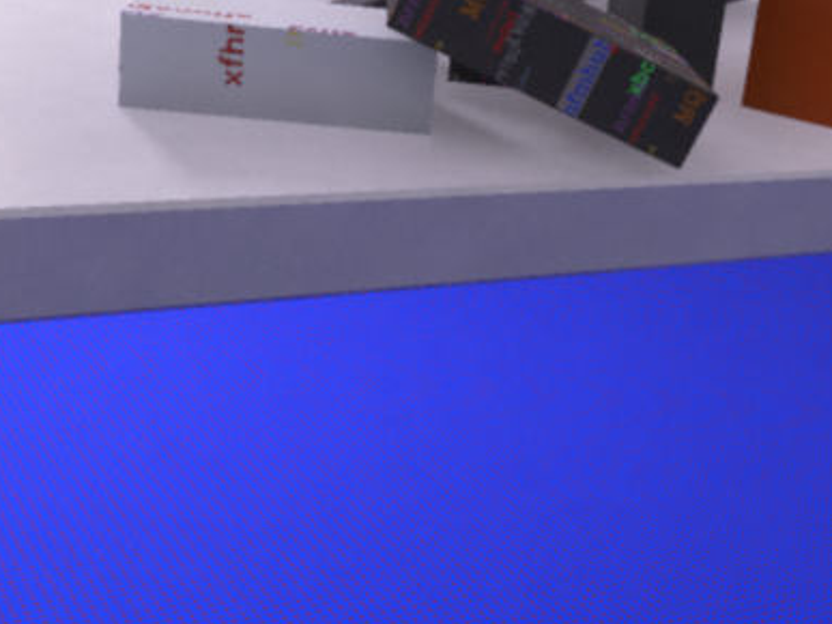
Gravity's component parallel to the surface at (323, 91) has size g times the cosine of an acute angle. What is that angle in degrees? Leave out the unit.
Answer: 0
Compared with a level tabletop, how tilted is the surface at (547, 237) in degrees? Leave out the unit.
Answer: 90
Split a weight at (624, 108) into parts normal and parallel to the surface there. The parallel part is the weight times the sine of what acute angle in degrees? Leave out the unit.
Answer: 90
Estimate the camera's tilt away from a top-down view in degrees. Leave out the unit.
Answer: 70
